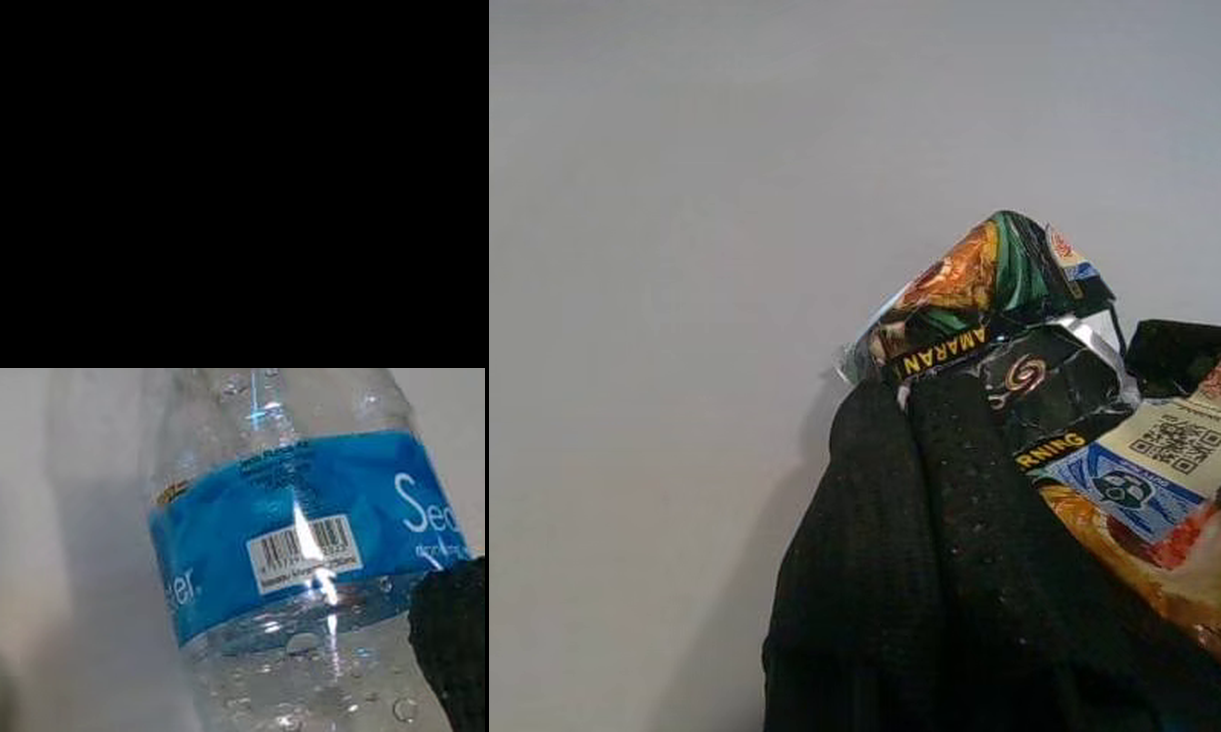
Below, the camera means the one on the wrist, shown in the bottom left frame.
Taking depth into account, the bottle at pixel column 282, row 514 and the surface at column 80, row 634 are 1.9 inches apart.
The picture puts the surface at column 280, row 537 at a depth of 4.5 inches.
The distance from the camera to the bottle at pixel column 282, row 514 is 4.6 inches.
